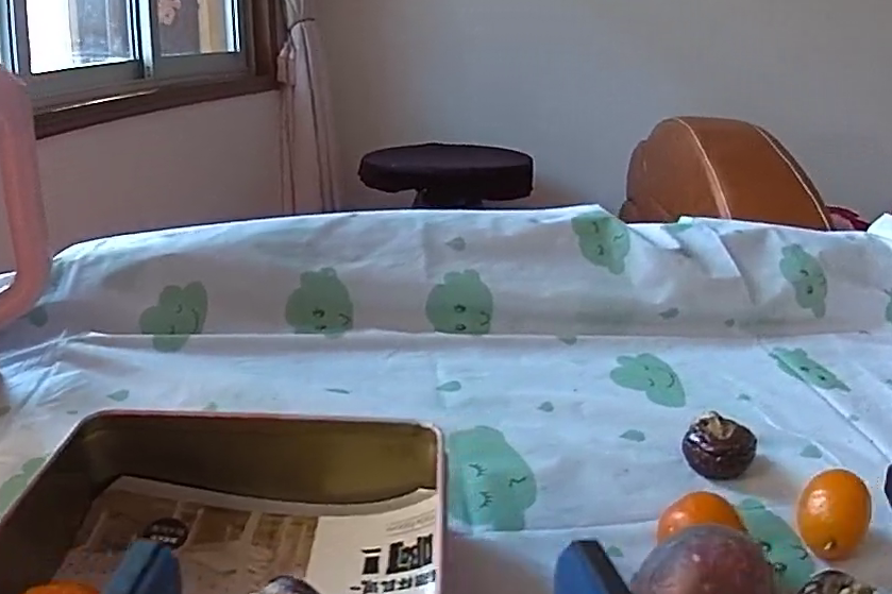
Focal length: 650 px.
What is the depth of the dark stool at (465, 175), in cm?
213.6
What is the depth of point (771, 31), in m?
1.86
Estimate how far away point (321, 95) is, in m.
2.25
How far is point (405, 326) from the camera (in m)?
0.42
